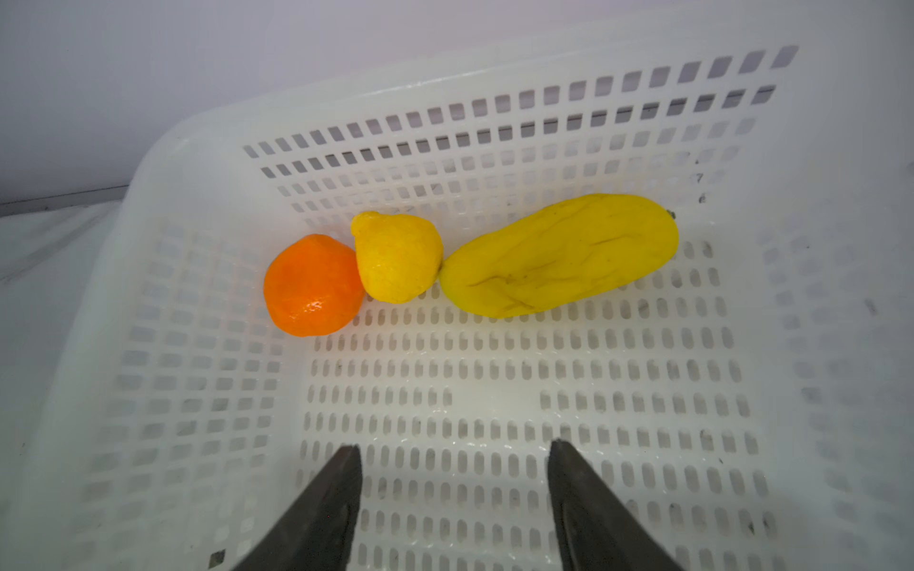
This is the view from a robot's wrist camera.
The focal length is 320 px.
Query: Swinging the camera left or right: which one points it more away from the white basket at (725, 379)?
A: left B: right
Result: A
Query: If a sheet slid horizontally across the camera's lens and covered the yellow fruit at (595, 241) before the orange fruit at (312, 282), which side did it come in from, left or right?
A: right B: left
Result: A
Query: From which side of the photo should a sideways-moving cover start so that the orange fruit at (312, 282) stays visible longer than the yellow fruit at (595, 241), left or right?
A: right B: left
Result: A
Query: To put the white basket at (725, 379) at the image centre by sliding the object itself, should it move right or left?
A: left B: right
Result: A
